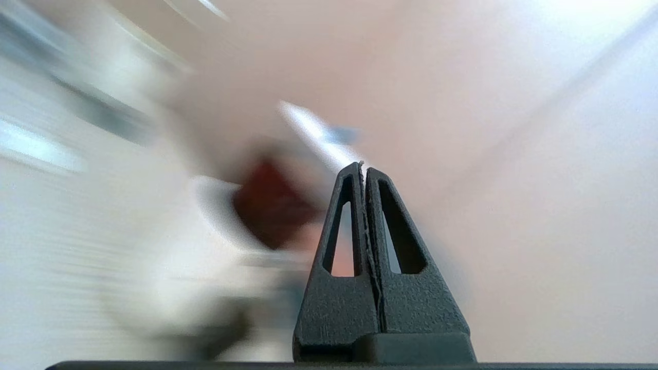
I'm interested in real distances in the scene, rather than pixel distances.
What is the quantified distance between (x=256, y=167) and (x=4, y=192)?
46.1 centimetres

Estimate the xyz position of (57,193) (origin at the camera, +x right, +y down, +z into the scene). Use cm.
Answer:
(-55.7, 1.1, 67.4)

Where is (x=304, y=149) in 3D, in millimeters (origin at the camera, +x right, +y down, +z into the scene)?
(-42, -63, 536)

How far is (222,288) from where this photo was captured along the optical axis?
0.56m

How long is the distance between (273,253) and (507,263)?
0.98 metres

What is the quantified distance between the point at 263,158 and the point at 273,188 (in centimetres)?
5.0

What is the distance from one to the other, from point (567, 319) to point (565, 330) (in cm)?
3.5

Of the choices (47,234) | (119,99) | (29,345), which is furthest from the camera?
(119,99)

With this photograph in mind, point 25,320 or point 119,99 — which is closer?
point 25,320

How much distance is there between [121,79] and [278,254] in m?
0.84

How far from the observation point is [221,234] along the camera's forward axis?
0.54 meters

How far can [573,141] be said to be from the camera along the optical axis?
1114mm

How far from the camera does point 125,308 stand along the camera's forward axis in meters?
0.59

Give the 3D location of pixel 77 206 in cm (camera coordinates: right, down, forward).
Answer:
(-52.7, 3.7, 68.8)

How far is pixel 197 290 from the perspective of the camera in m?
0.55

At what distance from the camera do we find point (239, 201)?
571mm

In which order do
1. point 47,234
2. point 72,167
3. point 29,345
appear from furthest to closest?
point 72,167 → point 47,234 → point 29,345

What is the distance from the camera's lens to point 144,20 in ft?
3.67

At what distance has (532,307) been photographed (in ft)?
3.80

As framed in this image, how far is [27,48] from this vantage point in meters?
0.91

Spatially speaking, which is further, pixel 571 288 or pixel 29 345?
pixel 571 288

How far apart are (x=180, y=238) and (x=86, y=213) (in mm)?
289

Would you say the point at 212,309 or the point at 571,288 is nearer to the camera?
the point at 212,309
